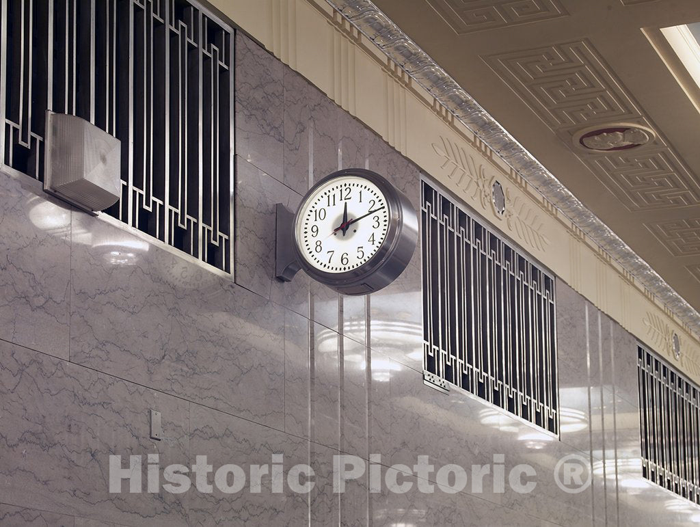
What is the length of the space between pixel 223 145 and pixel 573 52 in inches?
115

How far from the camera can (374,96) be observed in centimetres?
732

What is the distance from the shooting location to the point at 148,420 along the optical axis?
480 centimetres

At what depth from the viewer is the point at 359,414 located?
6.59 m

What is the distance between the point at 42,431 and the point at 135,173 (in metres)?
1.38

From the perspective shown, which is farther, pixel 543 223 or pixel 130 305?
pixel 543 223

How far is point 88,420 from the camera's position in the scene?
4.46 metres

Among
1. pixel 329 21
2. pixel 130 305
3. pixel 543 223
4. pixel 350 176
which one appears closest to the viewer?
pixel 130 305

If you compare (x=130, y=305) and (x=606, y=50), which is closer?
(x=130, y=305)

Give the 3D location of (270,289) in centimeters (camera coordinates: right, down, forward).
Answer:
(-41, 13, 589)

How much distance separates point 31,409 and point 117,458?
535 mm

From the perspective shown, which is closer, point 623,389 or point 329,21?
point 329,21

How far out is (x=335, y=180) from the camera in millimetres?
5742

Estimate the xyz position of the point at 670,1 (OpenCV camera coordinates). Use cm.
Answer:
(194, -158, 686)

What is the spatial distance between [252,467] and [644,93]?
13.8 ft

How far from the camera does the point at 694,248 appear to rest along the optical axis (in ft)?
36.0

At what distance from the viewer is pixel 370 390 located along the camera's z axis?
6781mm

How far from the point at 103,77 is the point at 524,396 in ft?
16.9

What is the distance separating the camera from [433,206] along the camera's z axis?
8.07 meters

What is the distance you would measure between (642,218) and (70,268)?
6.96m

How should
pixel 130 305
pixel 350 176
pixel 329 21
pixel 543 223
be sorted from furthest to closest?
pixel 543 223, pixel 329 21, pixel 350 176, pixel 130 305

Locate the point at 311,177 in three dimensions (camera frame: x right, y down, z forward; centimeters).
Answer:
(-22, -49, 647)

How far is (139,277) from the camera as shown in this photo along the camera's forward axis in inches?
192
